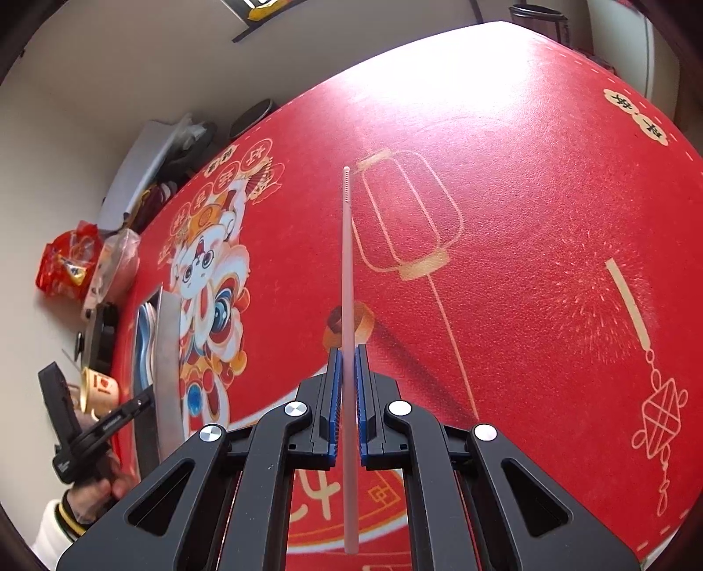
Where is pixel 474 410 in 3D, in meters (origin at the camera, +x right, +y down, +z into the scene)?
(0.079, 0.073, 0.143)

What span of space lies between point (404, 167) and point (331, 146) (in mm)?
120

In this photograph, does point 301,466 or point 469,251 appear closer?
point 301,466

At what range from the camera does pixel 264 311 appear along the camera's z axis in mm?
254

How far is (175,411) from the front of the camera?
257 mm

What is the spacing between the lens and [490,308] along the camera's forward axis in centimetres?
16.1

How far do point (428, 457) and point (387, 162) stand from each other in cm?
26.1

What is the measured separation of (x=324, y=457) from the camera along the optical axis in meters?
0.060

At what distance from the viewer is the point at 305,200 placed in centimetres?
28.5

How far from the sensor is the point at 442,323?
0.173 metres

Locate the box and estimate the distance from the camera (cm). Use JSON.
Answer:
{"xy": [169, 343], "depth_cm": 29.4}

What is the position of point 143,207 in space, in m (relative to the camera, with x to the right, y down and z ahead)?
(-0.688, -0.283, 0.695)

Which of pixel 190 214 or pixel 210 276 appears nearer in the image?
pixel 210 276

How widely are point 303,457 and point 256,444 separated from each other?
13mm

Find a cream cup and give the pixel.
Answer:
(99, 388)

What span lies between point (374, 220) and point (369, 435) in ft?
0.635

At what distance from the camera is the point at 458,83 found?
9.90 inches

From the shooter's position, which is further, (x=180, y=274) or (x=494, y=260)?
(x=180, y=274)

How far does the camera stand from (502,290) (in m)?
0.160
